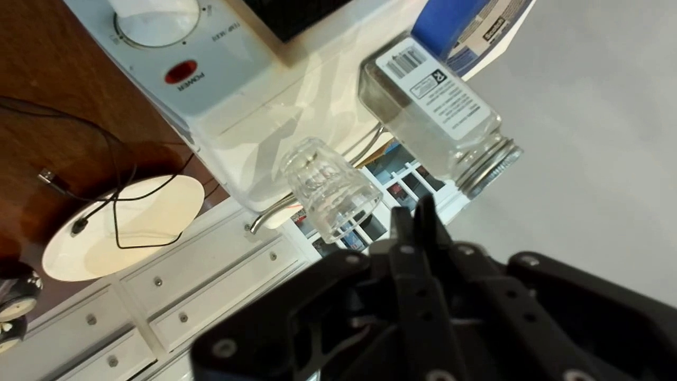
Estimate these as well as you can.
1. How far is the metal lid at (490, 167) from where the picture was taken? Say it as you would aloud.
Twenty-two centimetres
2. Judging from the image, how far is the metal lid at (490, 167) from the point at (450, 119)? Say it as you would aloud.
Four centimetres
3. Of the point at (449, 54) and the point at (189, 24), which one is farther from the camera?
The point at (449, 54)
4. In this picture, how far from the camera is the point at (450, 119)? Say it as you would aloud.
Twenty-two centimetres
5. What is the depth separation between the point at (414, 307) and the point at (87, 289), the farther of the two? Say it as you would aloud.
One hundred thirty-three centimetres
